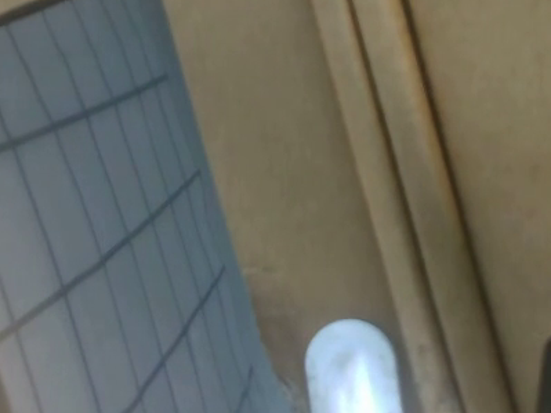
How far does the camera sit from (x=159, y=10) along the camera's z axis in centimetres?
14.9

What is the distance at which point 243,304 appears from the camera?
152 mm

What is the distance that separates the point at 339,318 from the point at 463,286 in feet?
0.075

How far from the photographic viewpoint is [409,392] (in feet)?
0.463

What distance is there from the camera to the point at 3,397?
18.4 centimetres

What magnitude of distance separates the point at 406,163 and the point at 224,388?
57mm

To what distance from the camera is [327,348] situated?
5.65 inches

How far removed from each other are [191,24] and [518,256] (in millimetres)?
68

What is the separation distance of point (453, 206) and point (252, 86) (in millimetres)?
40

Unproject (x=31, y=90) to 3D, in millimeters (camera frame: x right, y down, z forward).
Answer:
(-47, -22, 165)

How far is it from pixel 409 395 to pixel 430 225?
0.099 ft

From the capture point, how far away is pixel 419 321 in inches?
5.42

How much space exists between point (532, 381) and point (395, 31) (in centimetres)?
6.0

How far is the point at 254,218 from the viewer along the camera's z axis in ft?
0.485

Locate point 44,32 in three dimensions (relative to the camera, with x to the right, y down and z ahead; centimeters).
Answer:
(-4.3, -3.2, 15.9)

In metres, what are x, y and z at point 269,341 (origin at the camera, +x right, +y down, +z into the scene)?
(-0.001, 0.025, 0.150)

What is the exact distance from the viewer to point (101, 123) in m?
0.161

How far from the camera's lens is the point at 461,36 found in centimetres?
13.0
